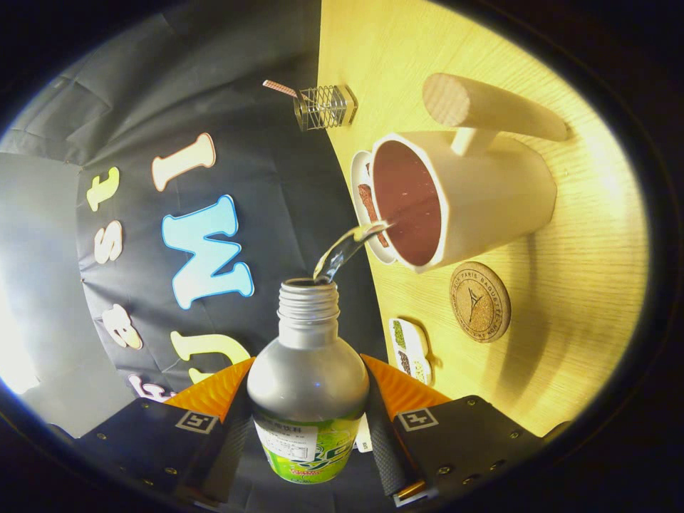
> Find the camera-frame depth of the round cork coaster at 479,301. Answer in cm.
18.3
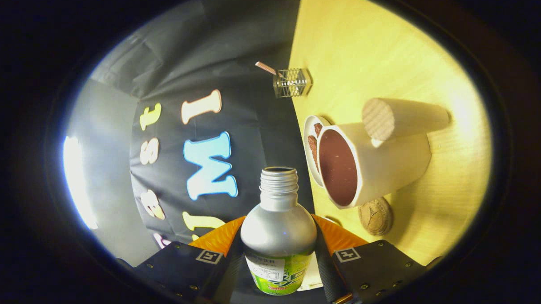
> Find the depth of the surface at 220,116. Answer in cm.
70.7
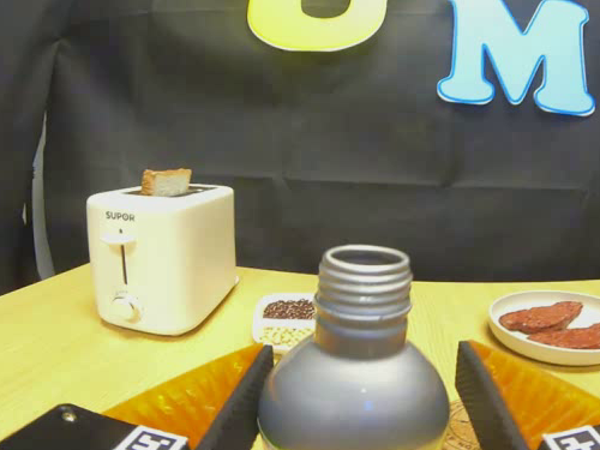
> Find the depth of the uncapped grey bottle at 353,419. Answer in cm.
9.9
